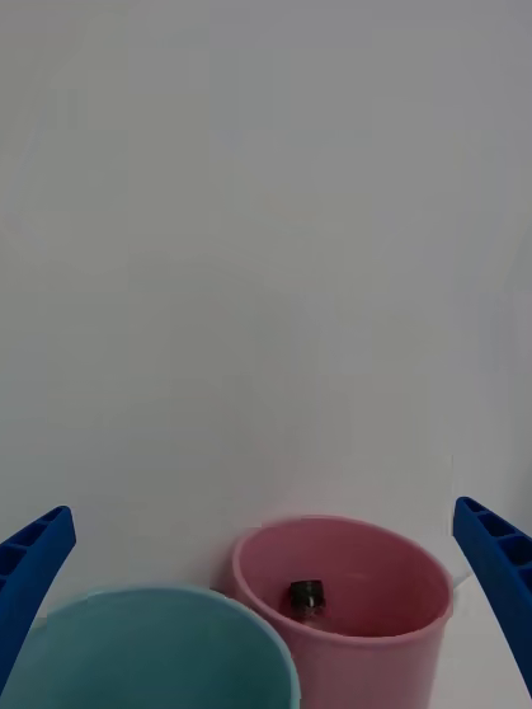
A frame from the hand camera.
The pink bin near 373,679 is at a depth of 30.3 centimeters.
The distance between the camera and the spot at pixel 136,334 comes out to 32.0 centimeters.
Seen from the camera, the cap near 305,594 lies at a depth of 43.6 centimeters.
